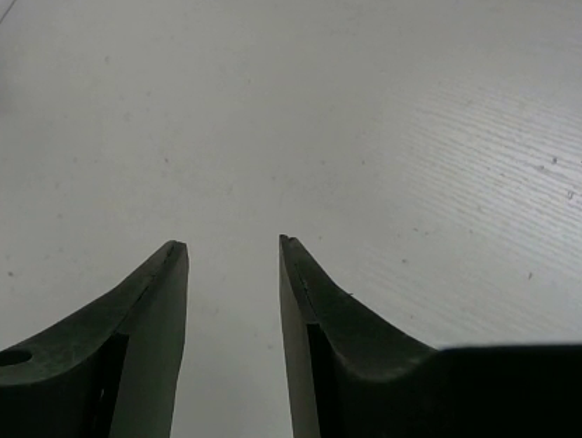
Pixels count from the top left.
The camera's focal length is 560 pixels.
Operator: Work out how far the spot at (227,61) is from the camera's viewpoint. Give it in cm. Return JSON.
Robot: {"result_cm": 32.1}
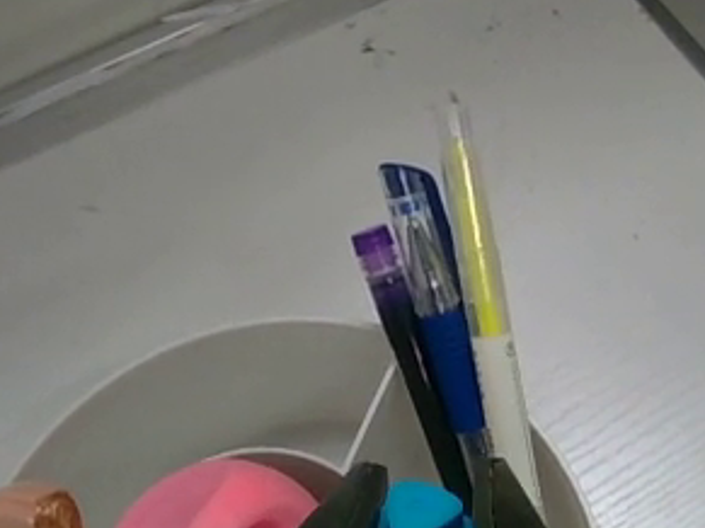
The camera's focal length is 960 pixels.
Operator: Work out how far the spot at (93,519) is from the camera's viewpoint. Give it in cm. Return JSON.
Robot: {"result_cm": 23.9}
